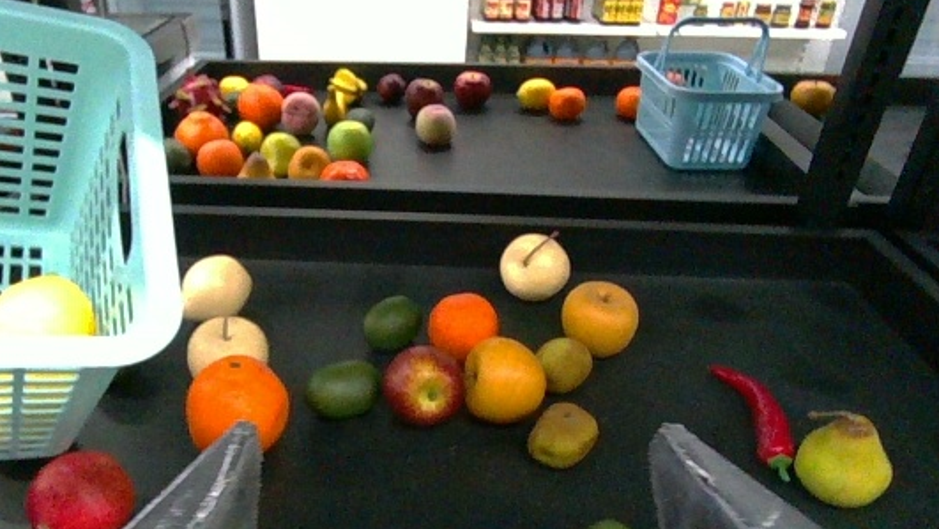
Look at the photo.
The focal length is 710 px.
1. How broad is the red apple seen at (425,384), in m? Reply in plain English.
Side to side, the width of the red apple seen at (425,384) is about 0.078 m.
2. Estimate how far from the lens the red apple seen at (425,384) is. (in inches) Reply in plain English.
In this image, the depth of the red apple seen at (425,384) is roughly 26.6 in.
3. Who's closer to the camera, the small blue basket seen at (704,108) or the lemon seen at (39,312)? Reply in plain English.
From the camera's viewpoint, the closer of the small blue basket seen at (704,108) and the lemon seen at (39,312) is the lemon.
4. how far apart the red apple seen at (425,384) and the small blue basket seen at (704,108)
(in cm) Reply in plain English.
The red apple seen at (425,384) and the small blue basket seen at (704,108) sit about 94.9 cm from each other.
